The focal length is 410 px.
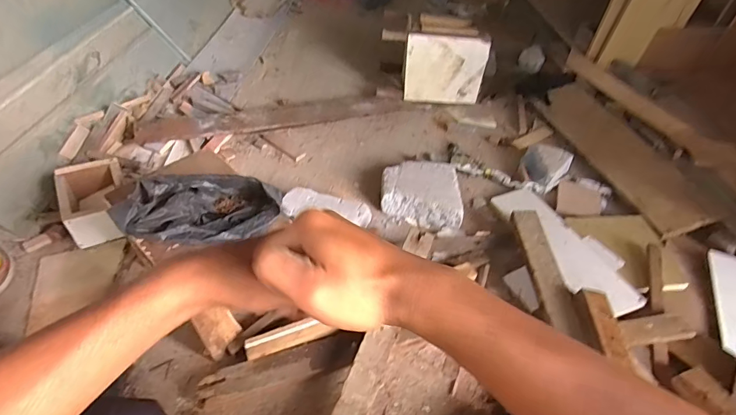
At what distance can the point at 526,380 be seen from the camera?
0.711 feet

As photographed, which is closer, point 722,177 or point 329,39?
point 722,177

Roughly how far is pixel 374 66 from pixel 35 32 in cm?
106.4

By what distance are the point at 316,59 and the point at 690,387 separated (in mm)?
1518

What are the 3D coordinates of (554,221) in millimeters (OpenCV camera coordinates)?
(460, 35, 1016)

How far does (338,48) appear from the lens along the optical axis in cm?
173.8

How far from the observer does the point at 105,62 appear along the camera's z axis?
1.267 meters

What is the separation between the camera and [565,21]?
1.695m

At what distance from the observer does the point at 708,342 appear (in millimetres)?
827

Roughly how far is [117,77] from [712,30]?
2.040 m

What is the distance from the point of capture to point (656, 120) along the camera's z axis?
1314 mm

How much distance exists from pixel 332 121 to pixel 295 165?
225 millimetres

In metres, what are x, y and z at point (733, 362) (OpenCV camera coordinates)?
(0.710, 0.301, 0.801)

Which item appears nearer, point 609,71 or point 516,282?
point 516,282

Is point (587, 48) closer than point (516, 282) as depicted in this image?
No

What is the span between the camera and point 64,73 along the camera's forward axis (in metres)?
1.156

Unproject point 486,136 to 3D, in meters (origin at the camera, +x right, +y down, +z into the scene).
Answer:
(0.380, -0.229, 1.323)

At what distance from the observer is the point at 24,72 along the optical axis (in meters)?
1.069

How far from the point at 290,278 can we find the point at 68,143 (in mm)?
1151

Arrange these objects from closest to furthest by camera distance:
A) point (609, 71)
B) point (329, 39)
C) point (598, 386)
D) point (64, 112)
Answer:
point (598, 386) → point (64, 112) → point (609, 71) → point (329, 39)

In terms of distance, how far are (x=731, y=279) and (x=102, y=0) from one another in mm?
1896

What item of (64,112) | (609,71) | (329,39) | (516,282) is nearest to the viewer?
(516,282)

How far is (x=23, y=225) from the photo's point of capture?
98.1cm
